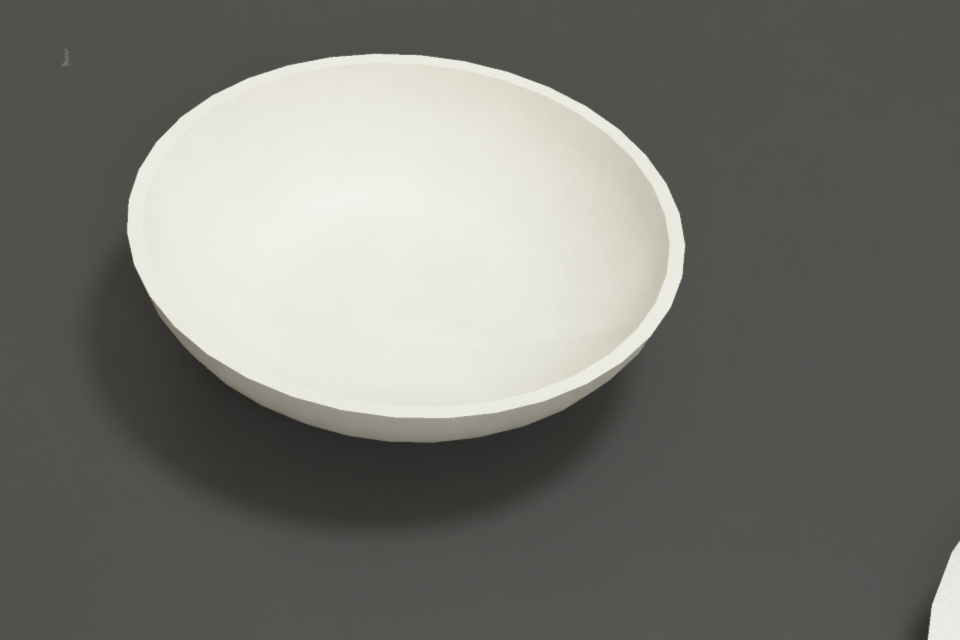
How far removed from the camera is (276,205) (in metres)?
0.574

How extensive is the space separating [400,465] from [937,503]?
0.343ft

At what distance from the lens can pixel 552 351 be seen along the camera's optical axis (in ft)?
1.809

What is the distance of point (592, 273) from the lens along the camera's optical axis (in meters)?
0.563

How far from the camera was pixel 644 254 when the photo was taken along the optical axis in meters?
0.554

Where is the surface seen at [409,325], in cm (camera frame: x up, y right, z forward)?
(-0.1, -1.4, 55.6)

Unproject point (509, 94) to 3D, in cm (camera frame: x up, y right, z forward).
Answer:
(4.7, 0.6, 58.0)

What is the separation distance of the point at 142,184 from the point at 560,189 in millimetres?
89

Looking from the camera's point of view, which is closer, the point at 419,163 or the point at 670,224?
the point at 670,224

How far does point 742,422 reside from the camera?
1.800ft

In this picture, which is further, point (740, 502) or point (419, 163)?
point (419, 163)

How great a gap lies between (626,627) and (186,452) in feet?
0.301

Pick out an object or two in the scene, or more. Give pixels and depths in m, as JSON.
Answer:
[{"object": "bowl", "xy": [405, 245], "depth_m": 0.574}]

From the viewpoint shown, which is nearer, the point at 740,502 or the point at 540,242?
the point at 740,502

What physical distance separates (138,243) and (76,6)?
0.119 meters

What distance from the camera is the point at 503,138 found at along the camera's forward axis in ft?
1.910

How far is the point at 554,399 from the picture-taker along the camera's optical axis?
0.511 meters

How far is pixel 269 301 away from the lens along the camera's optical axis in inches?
21.95
